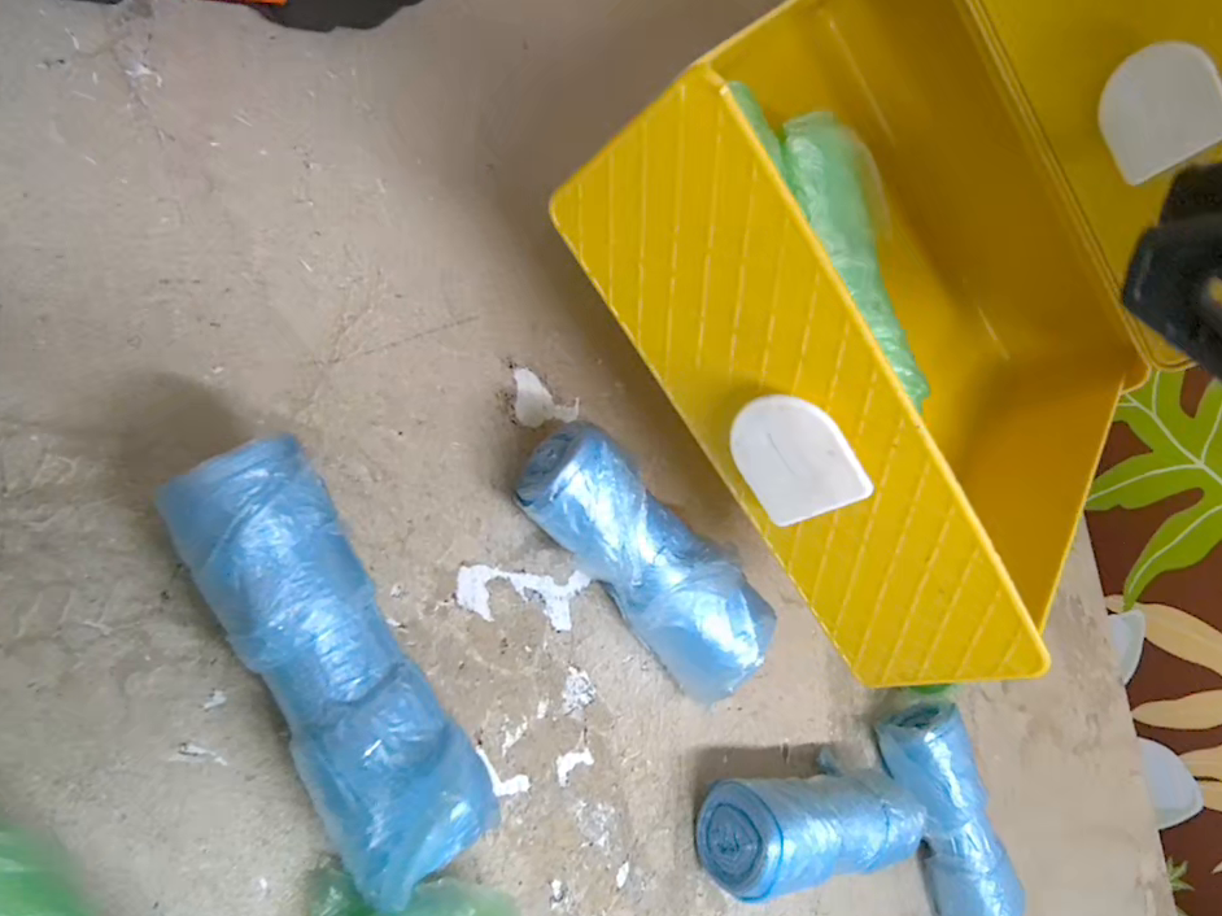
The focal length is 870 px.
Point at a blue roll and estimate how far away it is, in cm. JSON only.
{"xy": [380, 750], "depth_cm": 20.8}
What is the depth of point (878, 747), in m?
0.407
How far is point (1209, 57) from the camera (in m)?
0.273
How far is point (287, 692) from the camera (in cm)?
20.8
